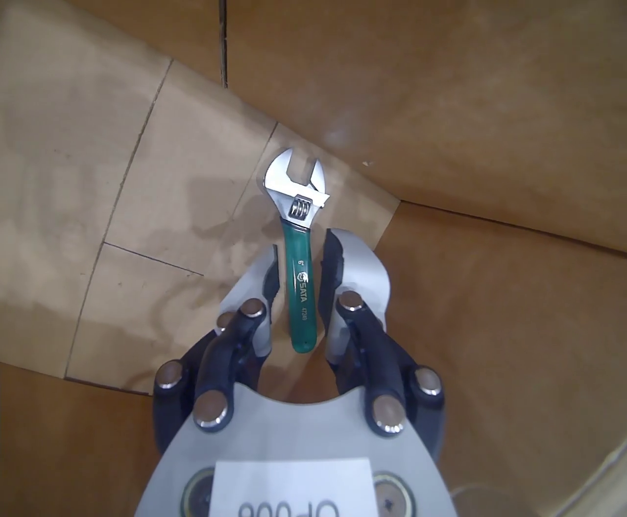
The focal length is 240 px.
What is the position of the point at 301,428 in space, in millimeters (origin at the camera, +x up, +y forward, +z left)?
(-42, 55, 0)

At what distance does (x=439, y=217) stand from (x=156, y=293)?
0.19 m

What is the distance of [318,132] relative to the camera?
0.411ft

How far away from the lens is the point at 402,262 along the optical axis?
0.498 feet

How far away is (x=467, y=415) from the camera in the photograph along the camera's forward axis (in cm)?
8.6

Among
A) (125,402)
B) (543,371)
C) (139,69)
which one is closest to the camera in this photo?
(543,371)

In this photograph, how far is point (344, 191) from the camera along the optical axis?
0.545 feet

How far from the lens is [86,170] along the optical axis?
0.405 feet

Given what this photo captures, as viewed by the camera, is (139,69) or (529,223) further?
(139,69)

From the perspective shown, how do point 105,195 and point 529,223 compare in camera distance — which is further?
point 105,195

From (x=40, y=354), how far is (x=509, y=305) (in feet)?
0.88

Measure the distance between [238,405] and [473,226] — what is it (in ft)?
0.42

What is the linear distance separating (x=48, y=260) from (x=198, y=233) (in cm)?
8.7

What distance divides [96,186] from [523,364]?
213mm

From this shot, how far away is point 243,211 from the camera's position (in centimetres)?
15.3

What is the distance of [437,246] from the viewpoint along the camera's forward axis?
0.13m

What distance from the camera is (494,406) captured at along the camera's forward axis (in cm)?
8.0

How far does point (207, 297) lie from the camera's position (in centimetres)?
16.7

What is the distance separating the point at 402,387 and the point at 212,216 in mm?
134

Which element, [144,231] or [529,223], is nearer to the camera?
[529,223]

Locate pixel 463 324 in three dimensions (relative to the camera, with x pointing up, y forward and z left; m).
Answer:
(-0.032, 0.101, -0.073)

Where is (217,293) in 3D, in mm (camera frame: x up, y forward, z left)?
(-29, 168, 59)

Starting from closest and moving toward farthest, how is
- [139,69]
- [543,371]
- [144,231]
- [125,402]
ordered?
1. [543,371]
2. [139,69]
3. [144,231]
4. [125,402]
